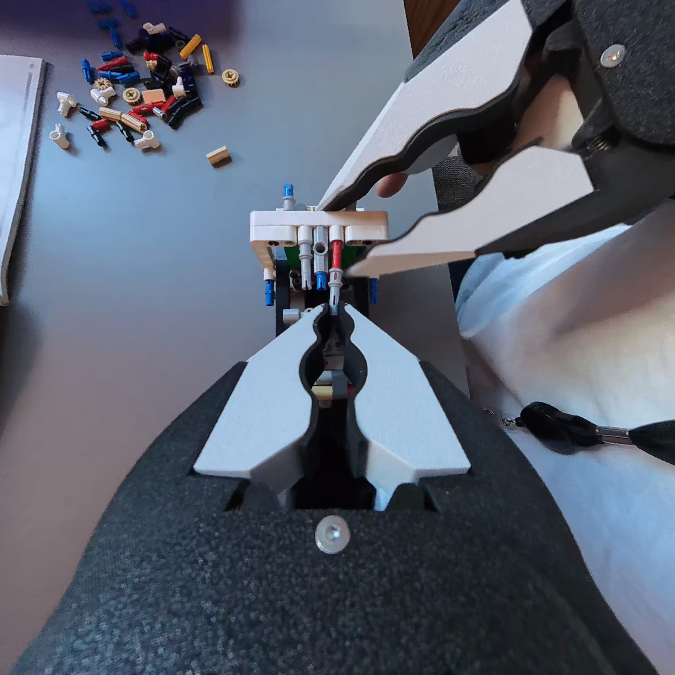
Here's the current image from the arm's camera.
- From this vantage point, how far off is the spot at 231,313?
- About 0.199 m.
- From this vantage point, how far off is the spot at 519,461?
- About 0.066 m.
- From this vantage point, how far off is the spot at 588,449?
- About 0.166 m.
- From this vantage point, how far off is the spot at 304,512?
- About 0.052 m.
